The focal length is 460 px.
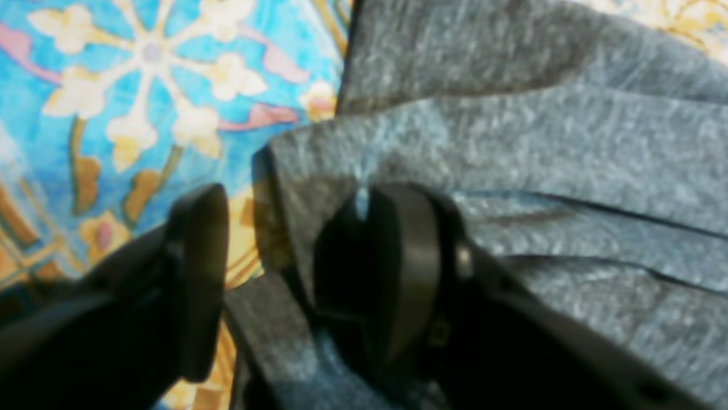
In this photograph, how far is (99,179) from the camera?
5.29 inches

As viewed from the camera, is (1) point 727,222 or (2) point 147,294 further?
(1) point 727,222

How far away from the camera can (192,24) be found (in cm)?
14.8

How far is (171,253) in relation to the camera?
0.280 feet

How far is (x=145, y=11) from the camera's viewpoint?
0.144 metres

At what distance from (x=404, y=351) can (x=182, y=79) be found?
109mm

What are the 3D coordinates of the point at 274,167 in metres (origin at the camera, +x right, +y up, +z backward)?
(-0.029, 0.012, -0.147)

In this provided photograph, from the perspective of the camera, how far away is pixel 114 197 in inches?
5.33

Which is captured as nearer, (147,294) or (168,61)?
(147,294)

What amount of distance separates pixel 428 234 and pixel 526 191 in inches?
2.66

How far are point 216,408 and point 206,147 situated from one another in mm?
82

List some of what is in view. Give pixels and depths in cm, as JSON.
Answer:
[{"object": "t-shirt", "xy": [611, 169], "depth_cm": 16.0}]

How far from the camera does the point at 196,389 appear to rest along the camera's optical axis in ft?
0.434

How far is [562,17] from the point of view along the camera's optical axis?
165 millimetres

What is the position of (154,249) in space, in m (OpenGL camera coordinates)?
(-0.041, -0.009, -0.087)

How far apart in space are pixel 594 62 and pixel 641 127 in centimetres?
2.7

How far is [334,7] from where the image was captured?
0.163 m

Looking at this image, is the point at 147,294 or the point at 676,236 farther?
the point at 676,236
